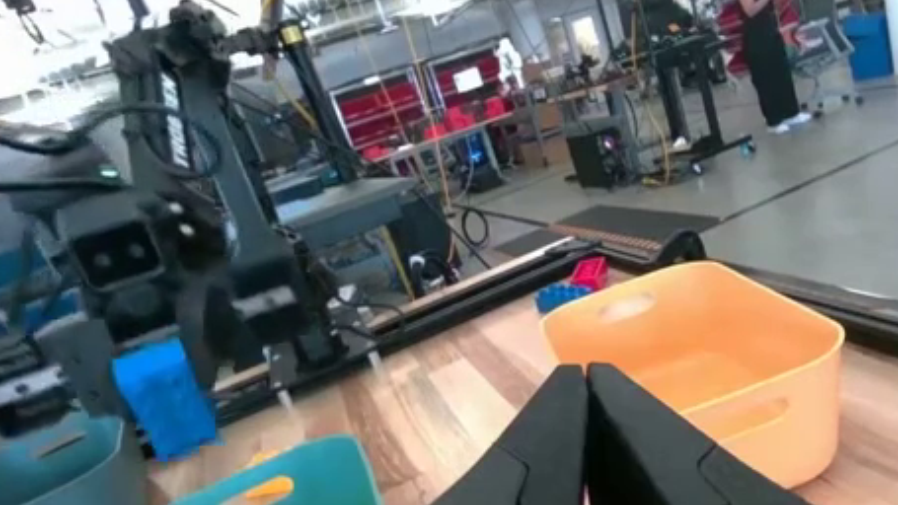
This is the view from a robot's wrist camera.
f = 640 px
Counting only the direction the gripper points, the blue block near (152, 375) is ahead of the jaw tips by 193mm.
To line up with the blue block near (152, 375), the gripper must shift left.
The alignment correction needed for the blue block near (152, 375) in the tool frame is 203mm to the left and 102mm down.
